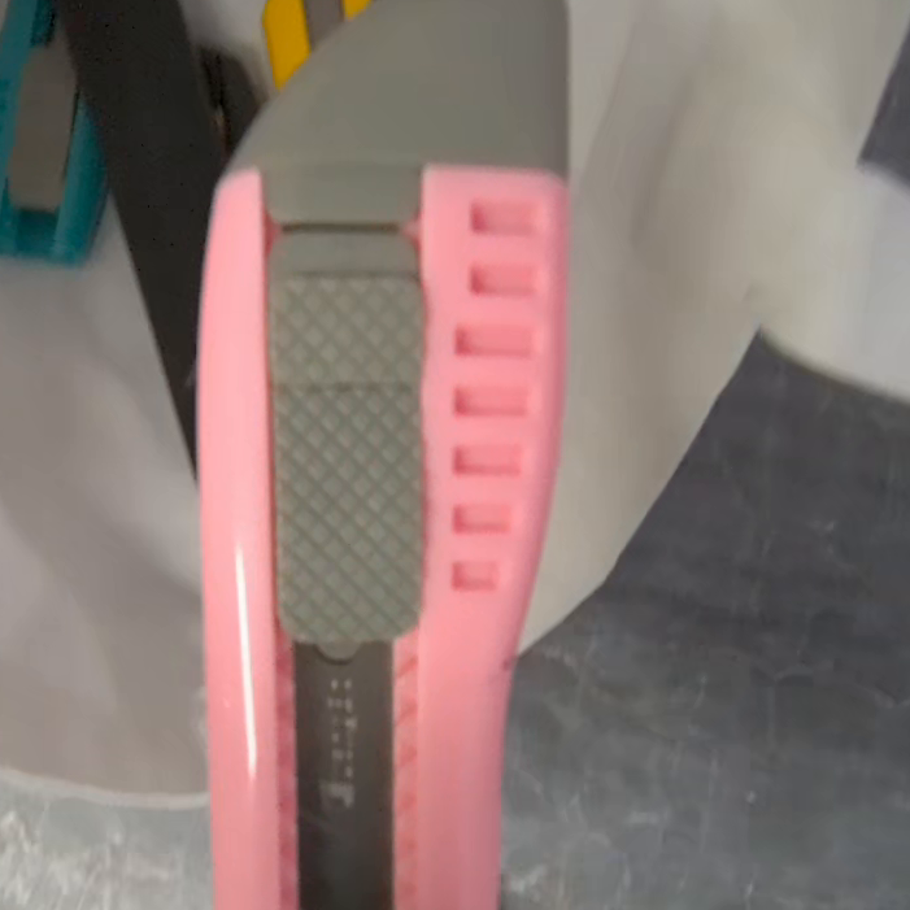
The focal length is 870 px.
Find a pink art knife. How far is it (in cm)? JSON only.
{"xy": [370, 491], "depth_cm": 7.5}
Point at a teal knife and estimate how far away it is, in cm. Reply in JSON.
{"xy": [18, 165], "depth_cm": 20.8}
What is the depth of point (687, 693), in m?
0.206
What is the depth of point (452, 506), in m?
0.076
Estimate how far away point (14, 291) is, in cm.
21.7
